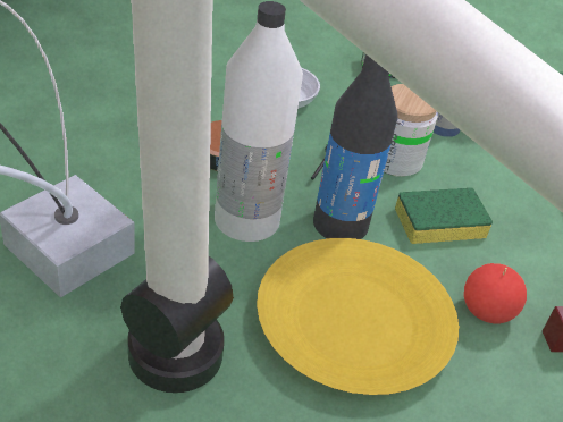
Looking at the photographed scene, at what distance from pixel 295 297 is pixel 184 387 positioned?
0.190 m

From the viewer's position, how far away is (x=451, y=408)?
0.894 m

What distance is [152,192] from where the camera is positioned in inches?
28.06

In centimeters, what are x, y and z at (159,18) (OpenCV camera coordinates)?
(-9.0, -14.2, 59.9)

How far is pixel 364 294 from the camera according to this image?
100.0 centimetres

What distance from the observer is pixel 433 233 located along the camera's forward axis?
1.075 meters

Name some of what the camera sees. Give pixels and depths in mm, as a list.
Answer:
- bottle [356, 154]: 970 mm

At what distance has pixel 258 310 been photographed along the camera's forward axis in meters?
0.936

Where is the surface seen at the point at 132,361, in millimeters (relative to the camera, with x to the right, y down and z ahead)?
(-161, 162, 865)

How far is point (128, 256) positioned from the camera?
1.006 meters

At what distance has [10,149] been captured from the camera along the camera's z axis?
113.2 cm

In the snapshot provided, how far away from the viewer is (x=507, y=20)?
5.183 ft
